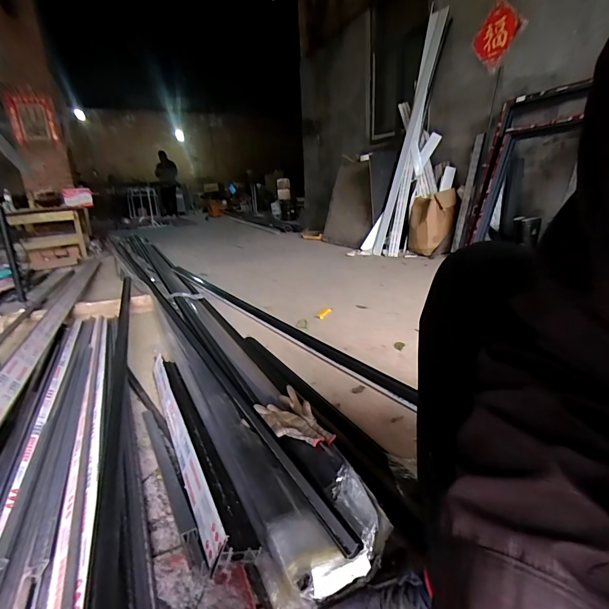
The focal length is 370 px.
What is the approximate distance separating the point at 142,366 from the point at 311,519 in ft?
3.18

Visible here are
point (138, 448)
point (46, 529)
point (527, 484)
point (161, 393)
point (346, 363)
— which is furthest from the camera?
point (346, 363)

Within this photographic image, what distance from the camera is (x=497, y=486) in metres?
0.22

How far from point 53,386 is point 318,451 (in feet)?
2.68

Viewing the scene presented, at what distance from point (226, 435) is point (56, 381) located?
0.67m

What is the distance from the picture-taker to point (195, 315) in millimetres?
1642

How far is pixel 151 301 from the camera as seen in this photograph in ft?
5.96

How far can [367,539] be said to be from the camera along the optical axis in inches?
20.98

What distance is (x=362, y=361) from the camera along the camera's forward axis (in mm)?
1218

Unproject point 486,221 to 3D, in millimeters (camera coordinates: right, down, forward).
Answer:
(1285, -588, 2606)

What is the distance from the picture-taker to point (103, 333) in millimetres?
1510

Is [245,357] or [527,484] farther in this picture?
[245,357]

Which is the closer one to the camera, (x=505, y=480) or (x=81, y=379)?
(x=505, y=480)

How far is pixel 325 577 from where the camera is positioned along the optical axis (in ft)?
1.64

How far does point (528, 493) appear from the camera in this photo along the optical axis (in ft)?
0.68

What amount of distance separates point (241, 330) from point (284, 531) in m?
1.08

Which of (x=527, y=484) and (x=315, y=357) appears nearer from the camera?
(x=527, y=484)

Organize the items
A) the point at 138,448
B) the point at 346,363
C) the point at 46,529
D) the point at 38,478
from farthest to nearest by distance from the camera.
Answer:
the point at 346,363 → the point at 138,448 → the point at 38,478 → the point at 46,529

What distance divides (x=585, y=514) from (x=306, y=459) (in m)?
0.59

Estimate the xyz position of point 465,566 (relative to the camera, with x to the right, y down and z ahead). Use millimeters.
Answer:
(88, 143, 201)

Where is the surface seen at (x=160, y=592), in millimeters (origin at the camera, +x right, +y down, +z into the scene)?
(-204, 410, 525)

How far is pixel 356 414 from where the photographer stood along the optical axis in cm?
97.8

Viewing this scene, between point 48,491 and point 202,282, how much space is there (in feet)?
5.42
